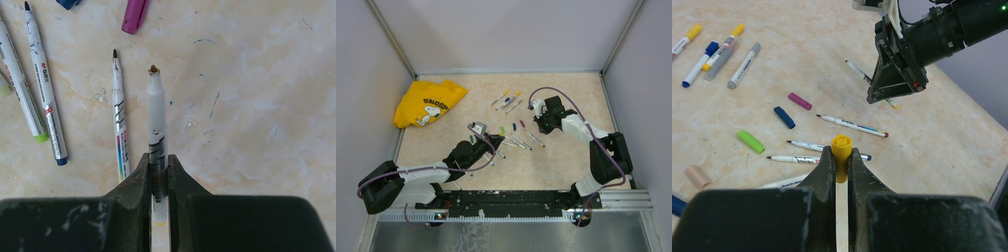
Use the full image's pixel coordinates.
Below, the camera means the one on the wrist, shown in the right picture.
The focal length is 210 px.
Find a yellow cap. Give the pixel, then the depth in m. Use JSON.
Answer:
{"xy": [841, 143], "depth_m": 0.122}

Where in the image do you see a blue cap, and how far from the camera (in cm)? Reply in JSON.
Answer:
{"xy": [784, 117], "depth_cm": 31.8}

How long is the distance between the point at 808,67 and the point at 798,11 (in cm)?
21.5

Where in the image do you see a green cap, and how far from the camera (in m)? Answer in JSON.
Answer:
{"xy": [750, 141], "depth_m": 0.277}

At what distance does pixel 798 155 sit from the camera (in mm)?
301

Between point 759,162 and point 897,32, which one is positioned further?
point 759,162

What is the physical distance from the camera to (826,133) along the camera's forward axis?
13.43 inches

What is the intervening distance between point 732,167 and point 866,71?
0.344 metres

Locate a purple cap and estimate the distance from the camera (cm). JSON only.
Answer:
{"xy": [800, 100], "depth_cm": 34.9}

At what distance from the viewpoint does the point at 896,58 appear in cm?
26.0

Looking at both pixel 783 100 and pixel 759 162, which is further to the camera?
pixel 783 100

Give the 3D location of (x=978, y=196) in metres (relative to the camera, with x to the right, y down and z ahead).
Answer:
(0.256, 0.131, 0.382)

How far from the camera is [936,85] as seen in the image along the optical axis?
22.06 inches

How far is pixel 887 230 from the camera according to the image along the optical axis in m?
0.030

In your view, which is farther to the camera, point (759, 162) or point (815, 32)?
point (815, 32)

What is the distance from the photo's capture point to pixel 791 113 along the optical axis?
13.35 inches

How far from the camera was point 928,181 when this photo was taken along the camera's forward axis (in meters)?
0.359

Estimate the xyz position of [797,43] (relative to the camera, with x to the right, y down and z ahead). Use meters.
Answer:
(-0.099, -0.183, 0.450)

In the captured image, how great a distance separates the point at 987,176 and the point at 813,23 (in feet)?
1.755

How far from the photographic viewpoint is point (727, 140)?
10.87 inches

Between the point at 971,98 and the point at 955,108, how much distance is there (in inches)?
4.27
